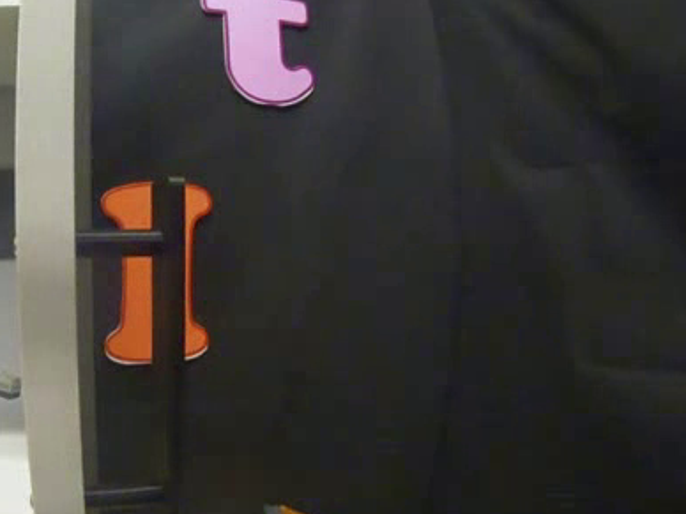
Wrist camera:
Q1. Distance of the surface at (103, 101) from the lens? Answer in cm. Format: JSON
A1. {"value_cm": 43.8}

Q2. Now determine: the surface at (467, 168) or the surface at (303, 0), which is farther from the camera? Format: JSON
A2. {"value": "surface at (467, 168)"}

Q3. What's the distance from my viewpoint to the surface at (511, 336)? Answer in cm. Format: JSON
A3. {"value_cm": 57.7}

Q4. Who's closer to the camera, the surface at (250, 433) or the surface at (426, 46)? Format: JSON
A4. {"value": "surface at (250, 433)"}

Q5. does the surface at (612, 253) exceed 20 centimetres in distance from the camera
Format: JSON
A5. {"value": true}

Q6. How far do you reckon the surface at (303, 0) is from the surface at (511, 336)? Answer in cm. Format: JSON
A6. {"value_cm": 43.4}

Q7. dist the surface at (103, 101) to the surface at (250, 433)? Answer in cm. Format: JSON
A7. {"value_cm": 37.2}

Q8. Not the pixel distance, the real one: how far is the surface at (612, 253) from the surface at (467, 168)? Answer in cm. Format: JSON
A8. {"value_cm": 18.9}

